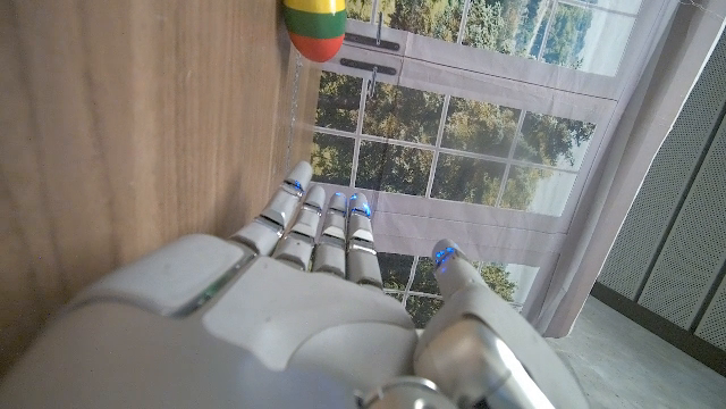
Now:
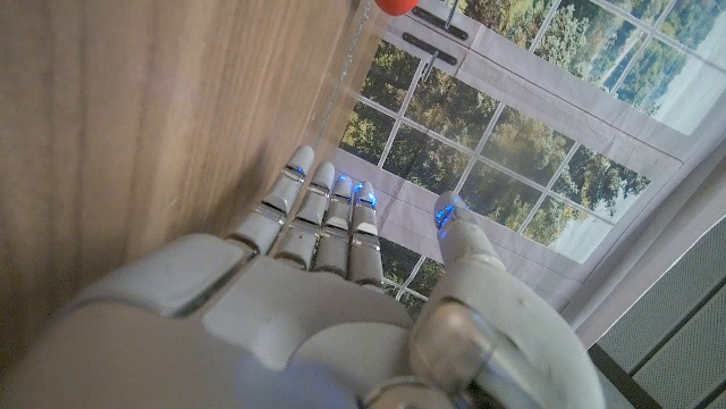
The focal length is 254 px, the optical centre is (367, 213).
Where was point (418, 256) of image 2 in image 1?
[411, 258]
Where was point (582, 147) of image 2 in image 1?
[528, 113]
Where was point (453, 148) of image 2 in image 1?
[415, 148]
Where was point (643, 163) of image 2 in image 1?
[584, 111]
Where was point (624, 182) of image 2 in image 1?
[574, 132]
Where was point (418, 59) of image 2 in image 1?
[360, 79]
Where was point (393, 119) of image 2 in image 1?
[352, 139]
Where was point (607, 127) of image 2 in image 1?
[544, 89]
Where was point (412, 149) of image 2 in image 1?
[378, 161]
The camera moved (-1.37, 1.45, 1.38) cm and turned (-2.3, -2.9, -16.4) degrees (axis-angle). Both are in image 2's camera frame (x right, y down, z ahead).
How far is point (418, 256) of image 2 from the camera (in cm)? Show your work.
Same point in image 1: (411, 258)
Lens distortion: small
With the camera's turn undone = (411, 258) rotated by (2.3, 2.9, 16.4) degrees = (411, 260)
Disparity in x = 411 − 418 = -7 px, too small to triangulate
Depth by eye ≈ 68.4 cm
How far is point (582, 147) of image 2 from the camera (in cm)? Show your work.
Same point in image 1: (528, 113)
Lens distortion: small
With the camera's turn undone = (528, 113) rotated by (2.3, 2.9, 16.4) degrees = (573, 152)
Disparity in x = 573 − 582 = -9 px, too small to triangulate
Depth by eye ≈ 57.9 cm
